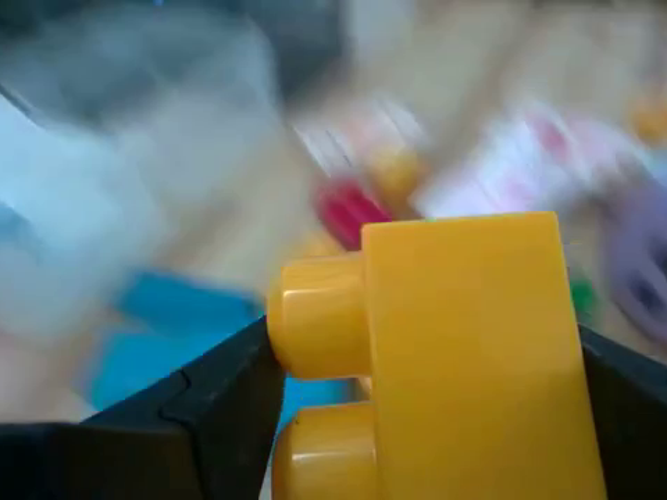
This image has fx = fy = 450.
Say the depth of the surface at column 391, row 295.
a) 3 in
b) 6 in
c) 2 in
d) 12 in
a
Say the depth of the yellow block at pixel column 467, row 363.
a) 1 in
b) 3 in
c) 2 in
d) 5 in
b
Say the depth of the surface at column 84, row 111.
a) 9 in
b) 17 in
b
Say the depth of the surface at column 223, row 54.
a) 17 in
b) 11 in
a
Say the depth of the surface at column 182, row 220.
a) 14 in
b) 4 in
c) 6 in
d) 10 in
a
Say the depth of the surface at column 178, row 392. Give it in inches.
3 in
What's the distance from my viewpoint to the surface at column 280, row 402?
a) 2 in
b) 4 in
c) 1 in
b
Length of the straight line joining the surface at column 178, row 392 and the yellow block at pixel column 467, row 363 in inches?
2 in
